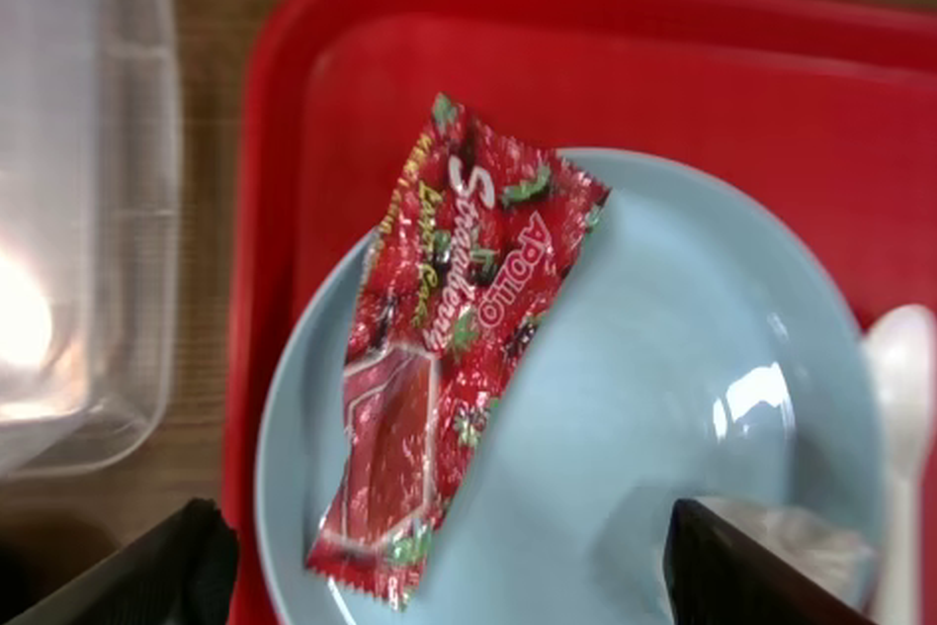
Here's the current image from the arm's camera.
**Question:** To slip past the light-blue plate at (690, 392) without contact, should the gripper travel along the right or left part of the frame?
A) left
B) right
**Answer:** A

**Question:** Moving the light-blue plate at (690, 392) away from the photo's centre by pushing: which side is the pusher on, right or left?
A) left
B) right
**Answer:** A

